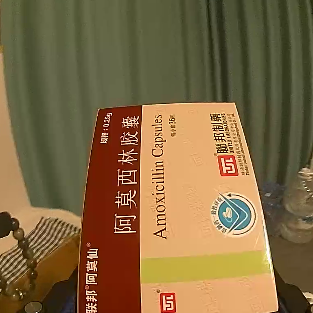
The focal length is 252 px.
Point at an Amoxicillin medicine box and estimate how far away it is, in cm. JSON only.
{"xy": [177, 215], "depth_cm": 9.2}
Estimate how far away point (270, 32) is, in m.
1.482
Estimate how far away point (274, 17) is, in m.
1.415
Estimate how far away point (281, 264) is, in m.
1.271
